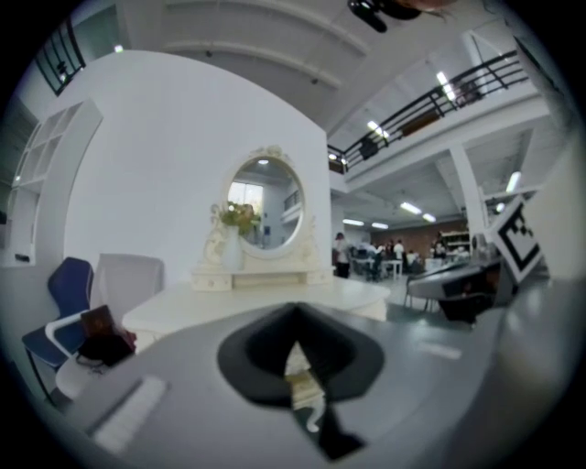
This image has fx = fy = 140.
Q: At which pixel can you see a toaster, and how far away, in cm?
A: The camera can't see the toaster from here.
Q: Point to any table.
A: (206, 307)
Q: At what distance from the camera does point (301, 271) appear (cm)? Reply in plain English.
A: The z-distance from the camera to point (301, 271) is 69.3 cm.
